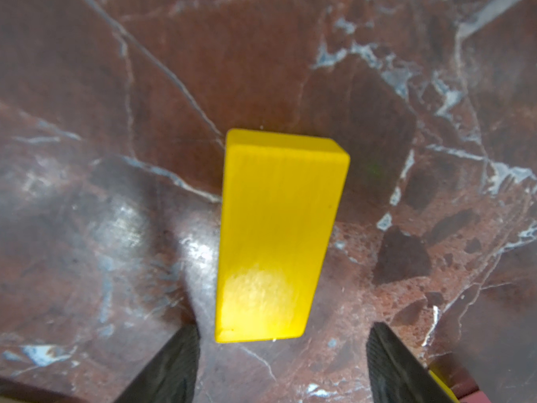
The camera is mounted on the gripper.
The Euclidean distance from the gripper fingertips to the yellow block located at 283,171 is 0.064 m.
